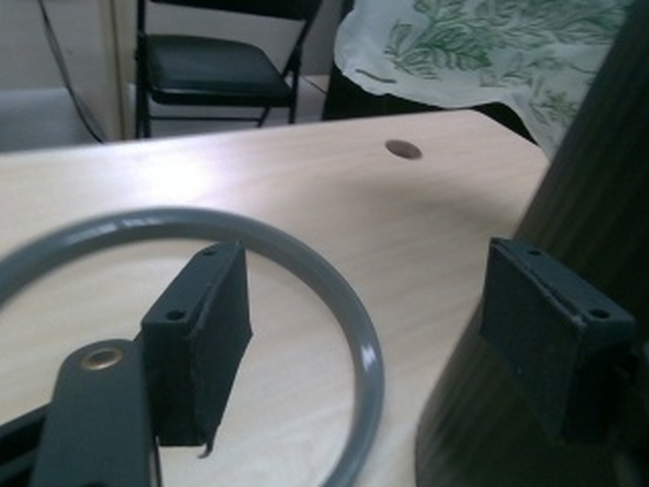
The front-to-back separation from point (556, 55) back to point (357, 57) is 52mm.
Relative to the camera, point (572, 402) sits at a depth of 70mm.
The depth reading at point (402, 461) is 251mm.
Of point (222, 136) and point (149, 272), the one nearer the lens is point (149, 272).
